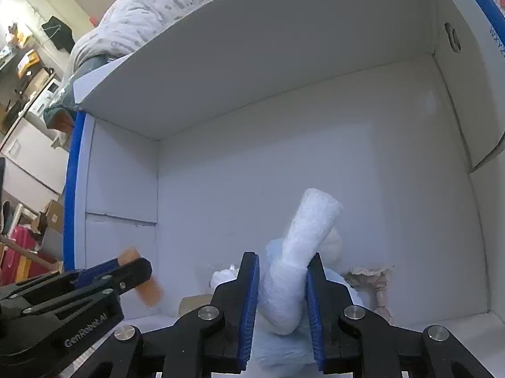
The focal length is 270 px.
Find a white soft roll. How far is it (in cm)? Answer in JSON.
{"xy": [281, 292], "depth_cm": 10.5}
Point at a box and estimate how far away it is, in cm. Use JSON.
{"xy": [385, 87], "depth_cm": 20.6}
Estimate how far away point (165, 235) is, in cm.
28.9
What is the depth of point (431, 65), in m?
0.189
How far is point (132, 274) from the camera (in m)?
0.166
